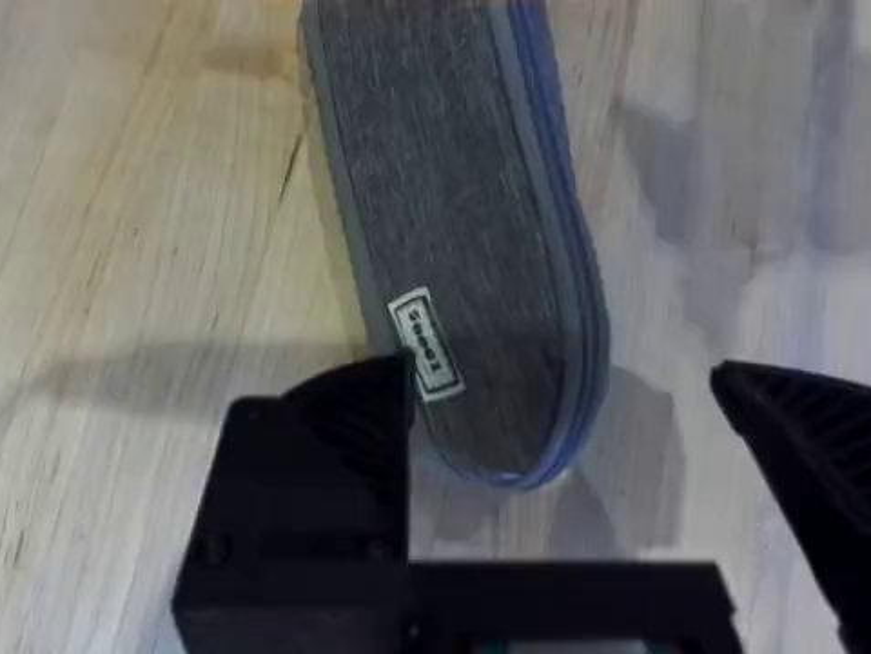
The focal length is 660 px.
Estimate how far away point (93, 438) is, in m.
0.245
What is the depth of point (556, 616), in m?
0.101
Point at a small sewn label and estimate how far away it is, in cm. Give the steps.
Pixel: (412, 309)
Endpoints: (405, 295), (445, 396)
Size in pixels = √((445 - 405)² + (396 - 295)²) = 109 px
True size ≈ 3.9 cm
Depth = focal length · true size / size in pixels = 660 · 3.9 / 109 = 23.6 cm
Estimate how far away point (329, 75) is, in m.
0.255
